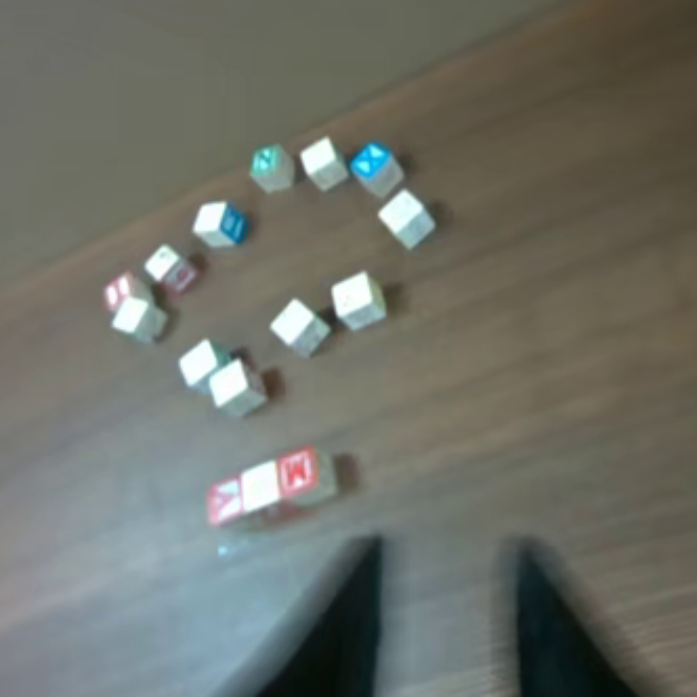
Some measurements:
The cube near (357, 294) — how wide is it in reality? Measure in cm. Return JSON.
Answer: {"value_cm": 3.9}
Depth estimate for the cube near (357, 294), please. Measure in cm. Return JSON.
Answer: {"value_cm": 53.3}
